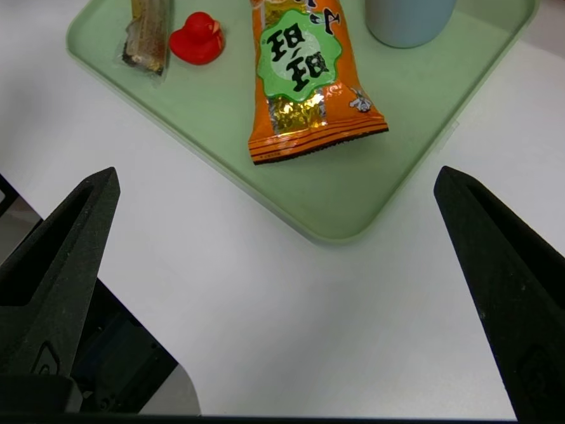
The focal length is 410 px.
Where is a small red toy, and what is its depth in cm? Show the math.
Pixel: (195, 40)
Edge pixels: (181, 58), (217, 22)
Apparent size = sqrt((217 - 181)^2 + (58 - 22)^2) = 51 px
Real size: about 4.7 cm
Distance from the camera = focal length * real size / apparent size = 410 * 4.7 / 51 = 37.8 cm
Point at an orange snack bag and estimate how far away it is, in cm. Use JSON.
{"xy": [317, 112], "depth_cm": 31.8}
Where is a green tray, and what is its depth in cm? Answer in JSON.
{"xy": [328, 188], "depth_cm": 33.1}
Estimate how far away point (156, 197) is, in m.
0.37
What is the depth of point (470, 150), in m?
0.31
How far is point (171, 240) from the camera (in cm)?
35.7
